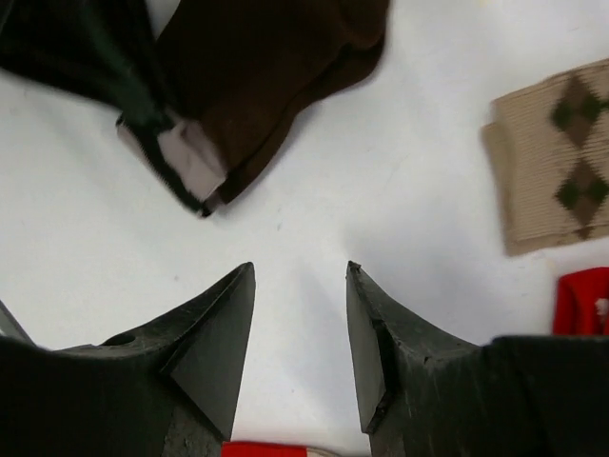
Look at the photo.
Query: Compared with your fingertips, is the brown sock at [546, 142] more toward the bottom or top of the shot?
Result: top
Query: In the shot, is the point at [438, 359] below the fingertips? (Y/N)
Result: Y
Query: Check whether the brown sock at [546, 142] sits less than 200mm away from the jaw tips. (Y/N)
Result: Y
